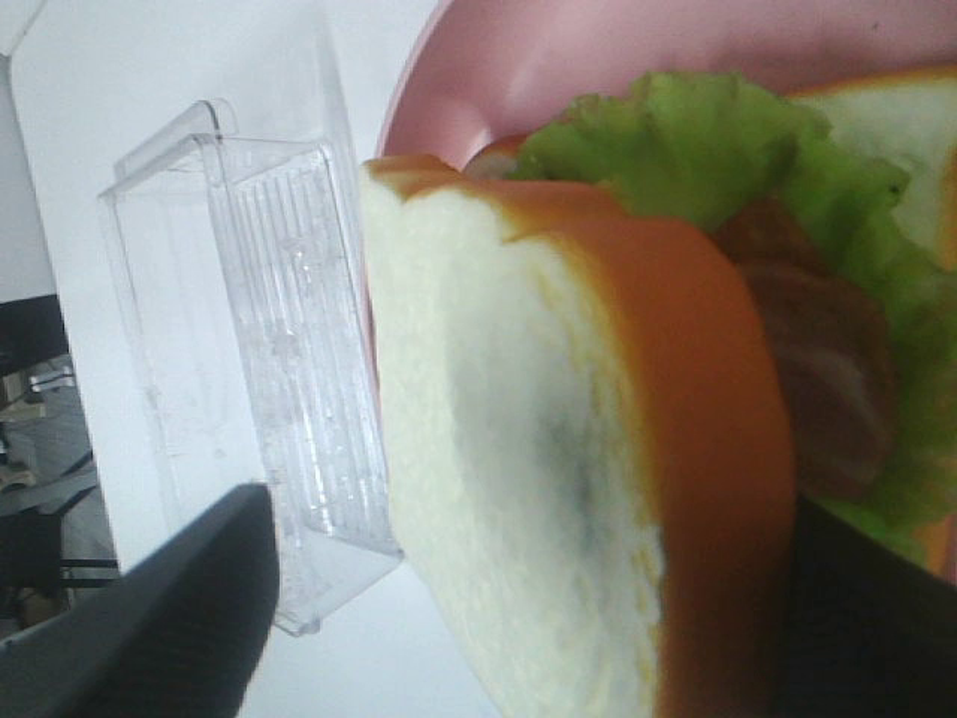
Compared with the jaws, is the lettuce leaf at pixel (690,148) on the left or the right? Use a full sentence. Relative to my fingers, the lettuce leaf at pixel (690,148) is on my right.
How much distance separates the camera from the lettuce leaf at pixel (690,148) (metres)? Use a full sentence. Measured from the camera, the lettuce leaf at pixel (690,148) is 0.144 m away.
